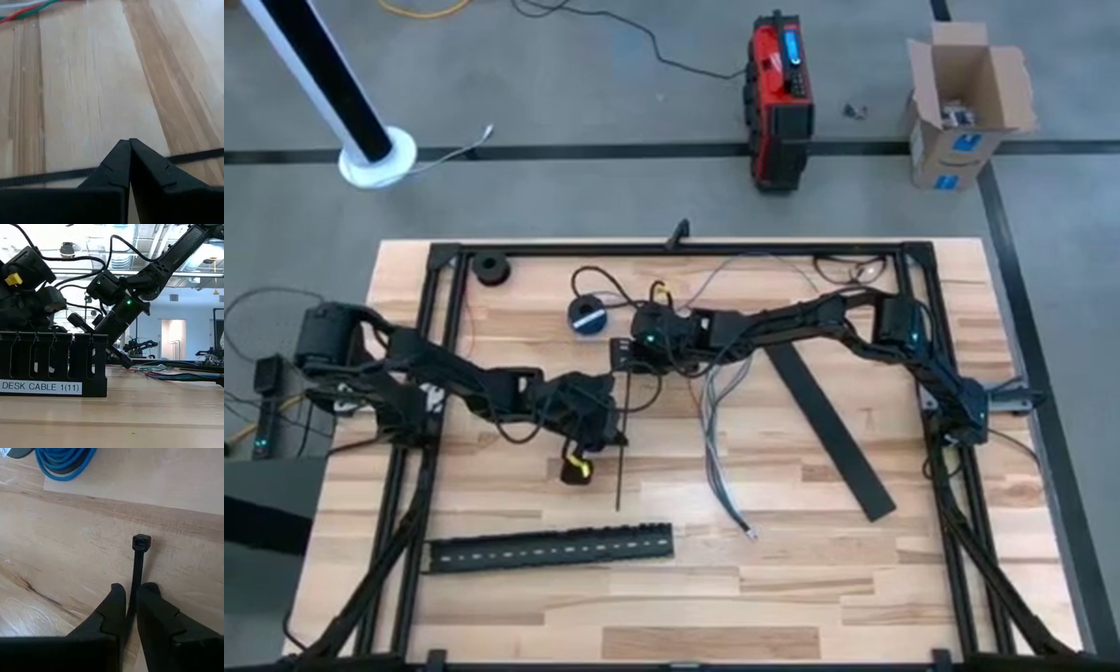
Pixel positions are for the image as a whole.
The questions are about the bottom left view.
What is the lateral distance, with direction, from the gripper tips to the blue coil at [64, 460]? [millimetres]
left 37 mm
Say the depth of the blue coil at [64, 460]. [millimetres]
110 mm
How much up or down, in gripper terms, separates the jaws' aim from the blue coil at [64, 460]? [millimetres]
up 68 mm
